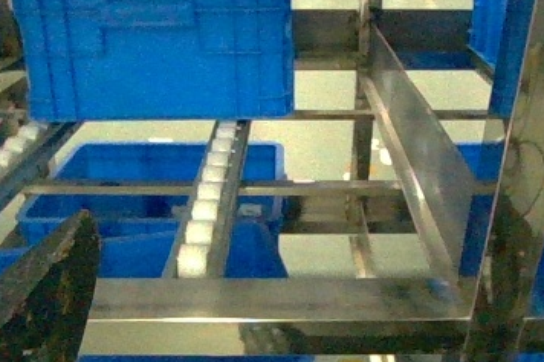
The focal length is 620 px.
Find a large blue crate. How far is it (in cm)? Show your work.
Location: (127, 42)
Endpoints: (24, 39), (291, 36)
Size in pixels = sqrt((291 - 24)**2 + (39 - 36)**2) = 267 px
Real size ~ 29.9 cm
Depth = focal length * real size / size in pixels = 620 * 29.9 / 267 = 69.4 cm
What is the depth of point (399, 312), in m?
0.429
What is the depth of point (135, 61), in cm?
70.2
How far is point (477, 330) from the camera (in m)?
0.427
